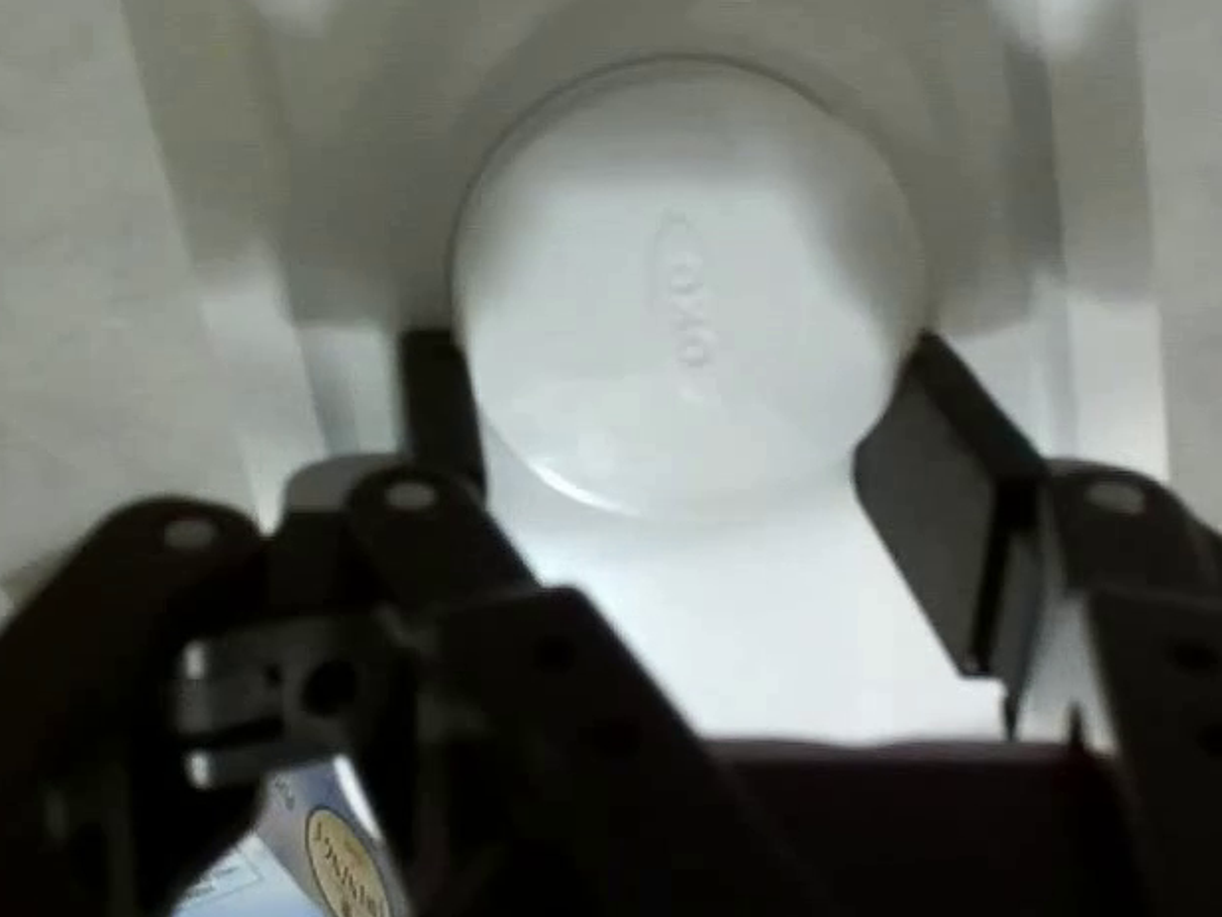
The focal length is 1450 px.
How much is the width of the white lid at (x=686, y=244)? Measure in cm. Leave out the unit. 5.1
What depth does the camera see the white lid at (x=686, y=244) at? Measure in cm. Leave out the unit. 15.7
